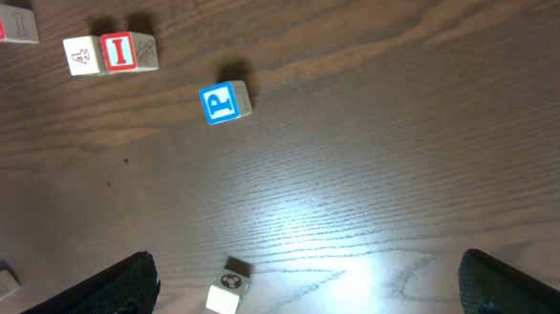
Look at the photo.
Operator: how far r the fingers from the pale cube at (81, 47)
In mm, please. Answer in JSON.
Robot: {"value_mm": 284}
